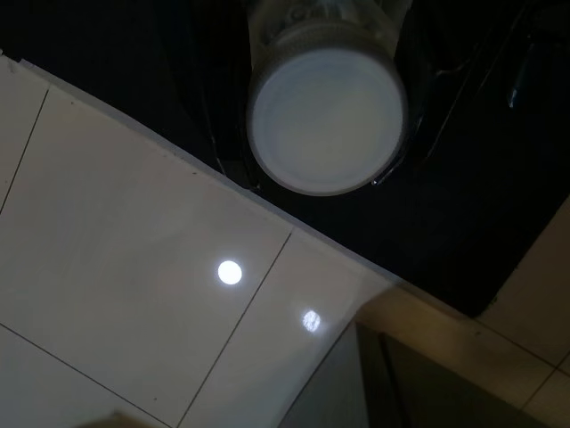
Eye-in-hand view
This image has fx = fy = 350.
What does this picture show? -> A container with a round white lid is seen from above near a dark surface, with pale tiles beside it reflecting two bright spots of light.
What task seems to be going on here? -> The gripper seems to be reaching for or holding a container with a round white lid, though the photo doesn't make clear which.
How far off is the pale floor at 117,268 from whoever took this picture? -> About 32.8in.
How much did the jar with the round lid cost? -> Can't tell from the photo.
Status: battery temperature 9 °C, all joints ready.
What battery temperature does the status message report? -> The status message reports a battery temperature of 9 °C.
